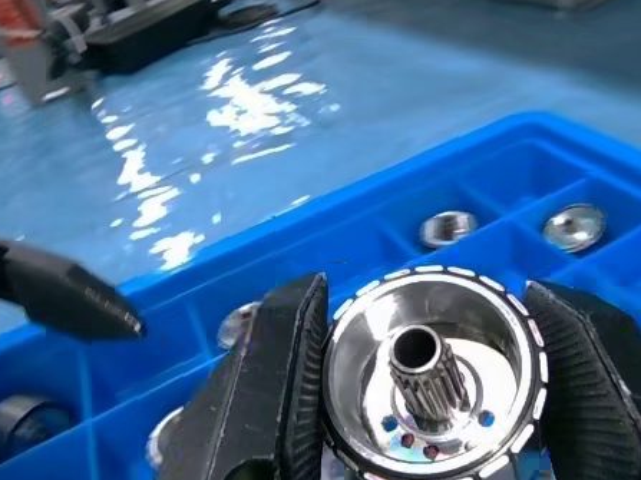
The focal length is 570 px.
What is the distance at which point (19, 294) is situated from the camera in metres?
0.188

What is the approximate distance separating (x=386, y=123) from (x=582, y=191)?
0.231m

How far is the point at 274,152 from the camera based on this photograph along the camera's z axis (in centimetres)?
49.1

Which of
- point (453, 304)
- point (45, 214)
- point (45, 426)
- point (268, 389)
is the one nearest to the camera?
point (268, 389)

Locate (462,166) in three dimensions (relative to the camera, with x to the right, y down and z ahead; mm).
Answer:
(78, -40, 304)

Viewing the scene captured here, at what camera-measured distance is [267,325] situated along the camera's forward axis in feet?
0.262

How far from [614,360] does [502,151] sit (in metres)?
0.259

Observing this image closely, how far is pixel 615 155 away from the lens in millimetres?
264

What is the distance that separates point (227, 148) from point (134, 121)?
0.195m

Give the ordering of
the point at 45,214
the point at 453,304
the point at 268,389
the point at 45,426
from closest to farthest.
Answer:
the point at 268,389
the point at 453,304
the point at 45,426
the point at 45,214

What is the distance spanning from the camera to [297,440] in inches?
2.61

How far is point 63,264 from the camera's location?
7.38 inches

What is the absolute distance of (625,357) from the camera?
2.64 inches

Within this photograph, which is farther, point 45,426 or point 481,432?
point 45,426

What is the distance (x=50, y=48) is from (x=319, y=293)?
851mm

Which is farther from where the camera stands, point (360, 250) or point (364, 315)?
point (360, 250)

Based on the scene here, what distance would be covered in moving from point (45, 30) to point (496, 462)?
2.904 ft

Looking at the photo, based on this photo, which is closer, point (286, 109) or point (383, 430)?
point (383, 430)

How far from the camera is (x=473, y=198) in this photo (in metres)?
0.297

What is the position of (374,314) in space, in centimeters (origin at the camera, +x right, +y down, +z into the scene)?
(0.9, 1.2, 9.2)

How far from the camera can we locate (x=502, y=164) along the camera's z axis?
308 mm

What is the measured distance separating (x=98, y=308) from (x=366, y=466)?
0.409ft

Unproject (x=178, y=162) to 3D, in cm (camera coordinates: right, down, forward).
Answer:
(-12.8, -7.0, 52.3)
